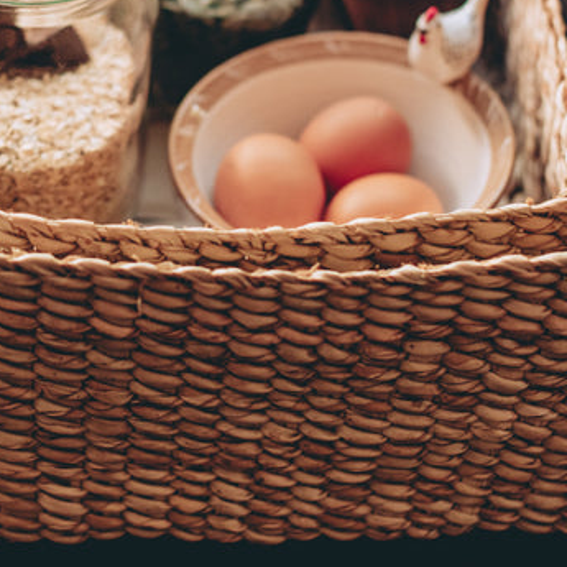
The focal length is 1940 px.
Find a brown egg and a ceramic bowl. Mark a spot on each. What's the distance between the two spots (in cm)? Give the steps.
Brown egg: pixel (382, 198), depth ≈ 91.0 cm
Ceramic bowl: pixel (329, 78), depth ≈ 98.4 cm
Difference in the image plane ≈ 5.9 cm
Depth difference = 98.4 - 91.0 = 7.4 cm
Total distance = √(difference in the image plane² + depth difference²) = √(5.9² + 7.4²) = 9.5 cm
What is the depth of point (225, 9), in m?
1.00
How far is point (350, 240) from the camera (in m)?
0.81
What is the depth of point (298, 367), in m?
0.81
